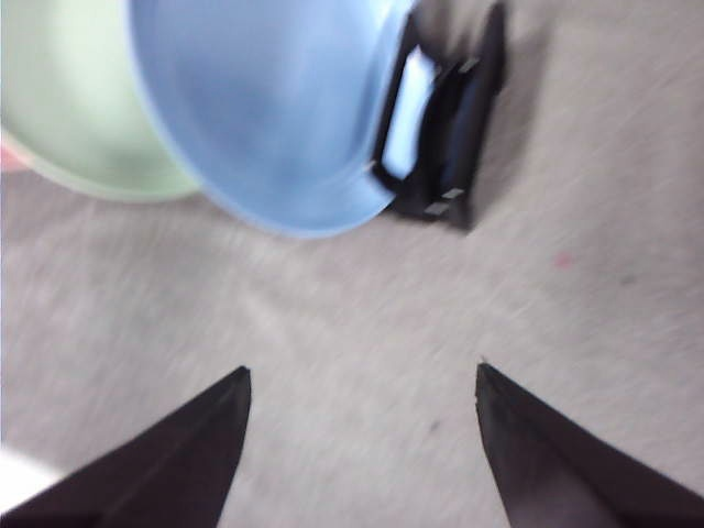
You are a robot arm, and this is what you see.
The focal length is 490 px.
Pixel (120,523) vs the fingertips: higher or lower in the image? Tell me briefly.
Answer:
Pixel (120,523) is lower in the image.
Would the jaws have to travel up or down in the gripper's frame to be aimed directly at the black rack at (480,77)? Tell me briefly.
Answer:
Move up.
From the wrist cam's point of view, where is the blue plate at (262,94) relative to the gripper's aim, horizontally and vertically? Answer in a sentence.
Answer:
The sideways and vertical offset from the gripper's axis to the blue plate at (262,94) is 2.3 inches to the left and 2.3 inches up.
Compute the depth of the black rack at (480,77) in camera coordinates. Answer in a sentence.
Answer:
The camera depth at the black rack at (480,77) is 10.6 inches.
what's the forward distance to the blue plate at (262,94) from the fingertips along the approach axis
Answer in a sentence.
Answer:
In the gripper's forward direction, the gap from the tips to the blue plate at (262,94) measures 7.9 inches.
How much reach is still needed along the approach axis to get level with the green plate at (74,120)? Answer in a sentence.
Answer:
Depth-wise, along the approach, the green plate at (74,120) lies in front of the fingers by 8.8 inches.
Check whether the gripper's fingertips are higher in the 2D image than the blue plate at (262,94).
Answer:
No.
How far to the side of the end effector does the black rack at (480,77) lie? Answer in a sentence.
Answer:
Centering the tool tip on the black rack at (480,77) calls for a sideways translation of 2.5 inches to the right.
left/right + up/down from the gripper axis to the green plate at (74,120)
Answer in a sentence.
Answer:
For the TCP to aim directly at the green plate at (74,120), the required in-plane correction is 7.2 inches to the left and 1.6 inches up.
